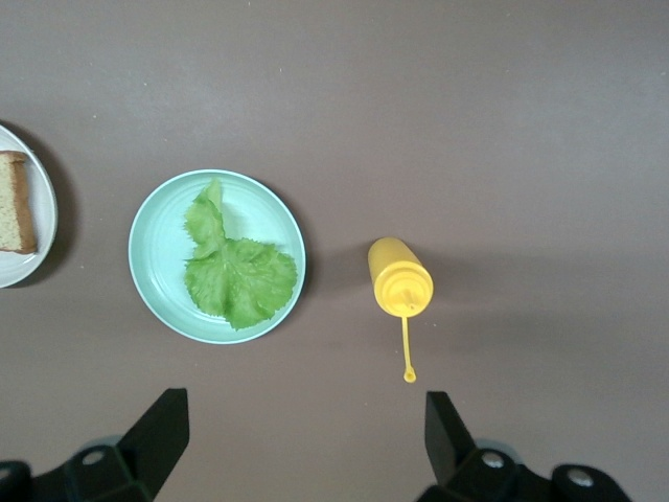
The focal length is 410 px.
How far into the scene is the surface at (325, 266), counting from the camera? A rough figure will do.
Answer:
Maybe 47 cm.
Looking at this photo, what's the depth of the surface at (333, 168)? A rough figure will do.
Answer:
Estimated at 45 cm.
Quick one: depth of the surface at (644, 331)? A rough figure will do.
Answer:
About 47 cm.
